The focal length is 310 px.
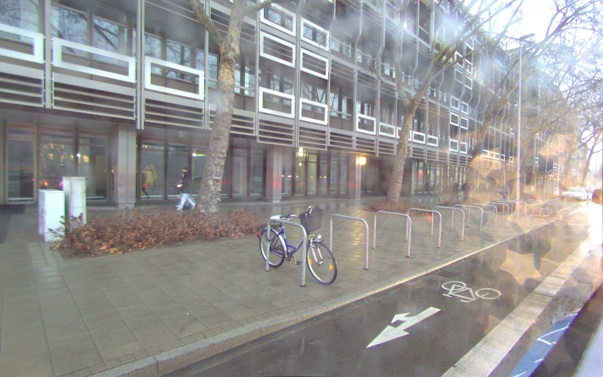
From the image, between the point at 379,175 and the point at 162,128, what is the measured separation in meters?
20.8

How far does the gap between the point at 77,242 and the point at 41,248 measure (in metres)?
0.80

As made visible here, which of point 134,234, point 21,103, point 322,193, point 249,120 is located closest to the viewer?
point 134,234

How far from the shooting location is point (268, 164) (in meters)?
17.2

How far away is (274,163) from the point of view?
17.0 metres

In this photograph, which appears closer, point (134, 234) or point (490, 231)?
point (134, 234)

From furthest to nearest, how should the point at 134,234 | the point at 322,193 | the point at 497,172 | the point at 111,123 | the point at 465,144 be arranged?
the point at 497,172
the point at 465,144
the point at 322,193
the point at 111,123
the point at 134,234

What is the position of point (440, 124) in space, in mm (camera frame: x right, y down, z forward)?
(14362, -5848, 31262)

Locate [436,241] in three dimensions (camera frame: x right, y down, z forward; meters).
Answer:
(3.74, 1.46, 8.41)

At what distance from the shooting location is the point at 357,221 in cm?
1120

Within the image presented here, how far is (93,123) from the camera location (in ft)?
38.8

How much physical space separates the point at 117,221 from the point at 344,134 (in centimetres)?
1537

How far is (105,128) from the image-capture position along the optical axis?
13740 millimetres

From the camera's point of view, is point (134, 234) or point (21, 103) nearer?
point (134, 234)

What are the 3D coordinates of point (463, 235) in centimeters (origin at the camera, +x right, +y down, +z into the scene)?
(456, 134, 855)

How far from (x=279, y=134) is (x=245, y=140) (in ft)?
5.97

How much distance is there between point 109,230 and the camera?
6.46 meters

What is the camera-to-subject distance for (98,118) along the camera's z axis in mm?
10939

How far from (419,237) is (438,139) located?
2210cm

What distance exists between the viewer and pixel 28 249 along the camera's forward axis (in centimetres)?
563

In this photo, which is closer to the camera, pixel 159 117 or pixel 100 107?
pixel 100 107

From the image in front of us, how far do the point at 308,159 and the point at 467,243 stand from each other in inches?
599

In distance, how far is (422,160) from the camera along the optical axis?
29.7 metres
